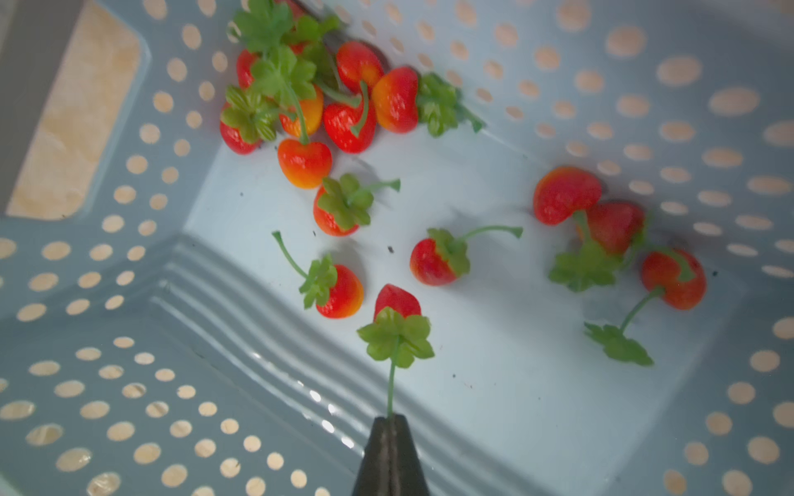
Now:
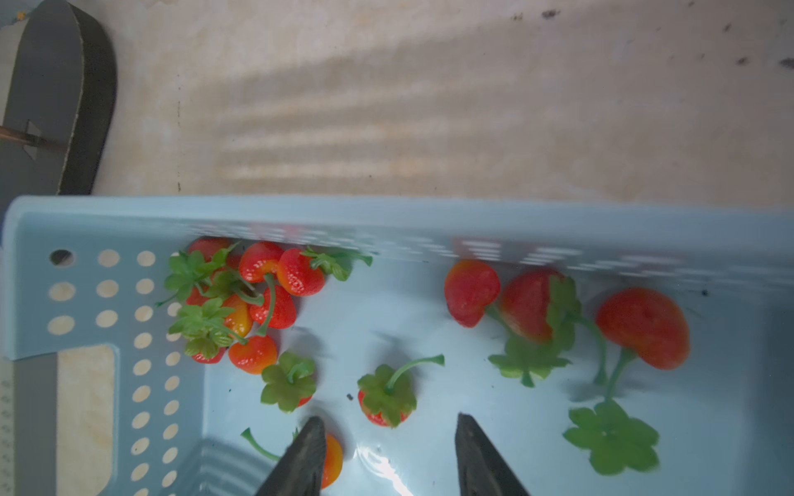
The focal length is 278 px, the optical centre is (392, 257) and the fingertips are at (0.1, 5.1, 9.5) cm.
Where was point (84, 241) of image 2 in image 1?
out of view
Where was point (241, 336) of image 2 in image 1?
[304, 133]
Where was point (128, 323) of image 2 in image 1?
[173, 33]
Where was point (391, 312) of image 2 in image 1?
[470, 188]
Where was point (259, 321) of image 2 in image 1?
[330, 127]
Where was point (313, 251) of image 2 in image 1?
[426, 88]
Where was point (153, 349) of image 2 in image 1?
[182, 90]
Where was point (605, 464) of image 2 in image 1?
[616, 355]
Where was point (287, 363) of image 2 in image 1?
[348, 184]
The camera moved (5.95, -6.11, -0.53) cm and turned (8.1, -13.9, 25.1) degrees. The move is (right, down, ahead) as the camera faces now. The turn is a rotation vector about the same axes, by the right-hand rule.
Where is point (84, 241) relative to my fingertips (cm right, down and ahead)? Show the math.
Match in image 1: out of view, so can't triangulate
Depth by eye ≈ 13.2 cm
Right of the camera = (x − centre x) × depth / focal length = (84 − 392) × 13.2 / 278 = -14.6 cm
Down from the camera = (y − centre y) × depth / focal length = (241 − 257) × 13.2 / 278 = -0.8 cm
From the fingertips = (right, down, depth) − fingertips = (-14.6, -0.8, 13.2) − (0.1, 5.1, 9.5) = (-14.7, -5.9, 3.7) cm
Between the fingers? no
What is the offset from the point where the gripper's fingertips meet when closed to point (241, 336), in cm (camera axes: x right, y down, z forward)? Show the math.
Match in image 1: (304, 133)
Lens distortion: small, but non-square pixels can throw off triangulation
Depth by eye ≈ 15.4 cm
Right of the camera ≈ -8.3 cm
Down from the camera ≈ 4.1 cm
From the fingertips = (right, down, depth) − fingertips = (-8.3, 4.1, 15.4) − (0.1, 5.1, 9.5) = (-8.4, -1.0, 5.9) cm
Between the fingers? no
